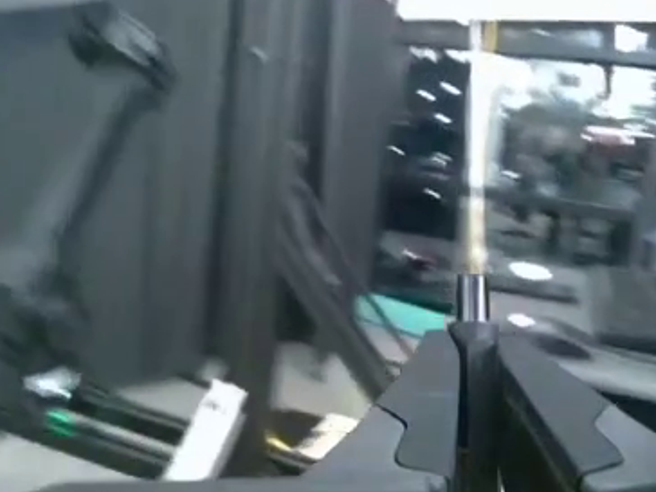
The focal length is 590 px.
[request] Compute the depth of the surface at (296, 9) in camera coordinates. Roughly is fine. Tell me briefly.
[reply] The camera sees the surface at (296, 9) at a depth of 411 millimeters.
[request] Compute the depth of the surface at (638, 337) in camera coordinates. Roughly is fine. Tell me briefly.
[reply] The camera sees the surface at (638, 337) at a depth of 725 millimeters.
[request] Compute the depth of the surface at (4, 428) in camera coordinates. Roughly is fine. Tell me briefly.
[reply] The camera sees the surface at (4, 428) at a depth of 583 millimeters.
[request] Compute the depth of the surface at (246, 327) in camera coordinates. Roughly is fine. Tell me briefly.
[reply] The camera sees the surface at (246, 327) at a depth of 452 millimeters.
[request] Compute the depth of the surface at (20, 139) in camera coordinates. Roughly is fine. Tell me briefly.
[reply] The camera sees the surface at (20, 139) at a depth of 2033 millimeters.
[request] Compute the depth of the surface at (265, 465) in camera coordinates. Roughly is fine. Tell me briefly.
[reply] The camera sees the surface at (265, 465) at a depth of 476 millimeters.
[request] How far does the surface at (637, 40) lie from the point of view of this shot? Roughly is fine. Tell me briefly.
[reply] From the lens, the surface at (637, 40) is about 3026 millimeters away.
